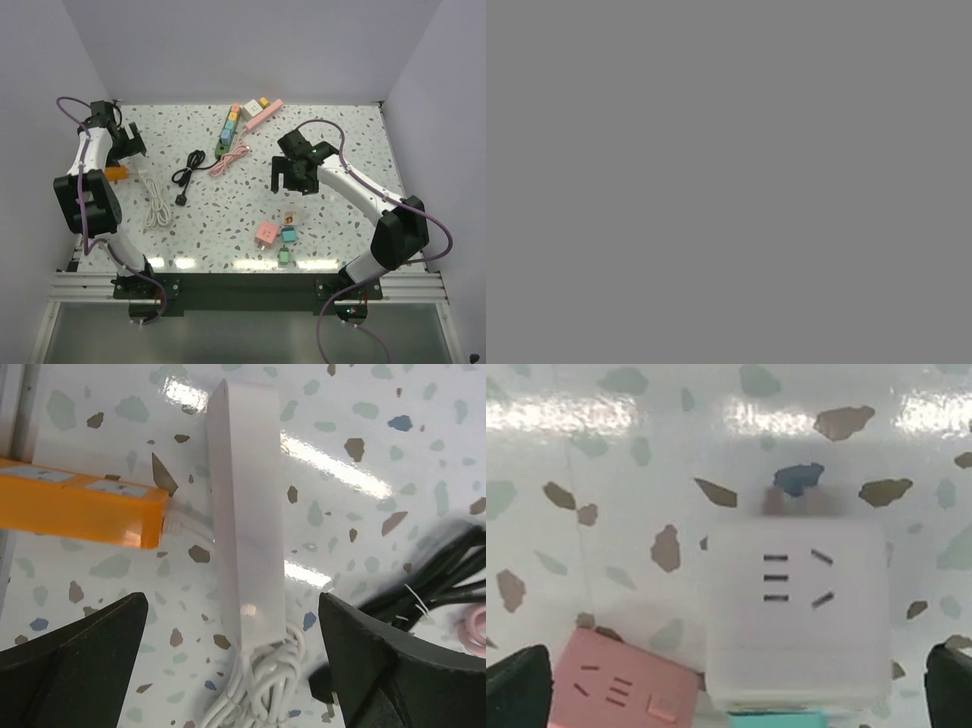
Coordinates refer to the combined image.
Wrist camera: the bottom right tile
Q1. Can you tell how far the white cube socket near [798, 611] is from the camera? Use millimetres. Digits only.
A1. 211

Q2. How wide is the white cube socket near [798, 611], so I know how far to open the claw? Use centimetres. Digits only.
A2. 5.8

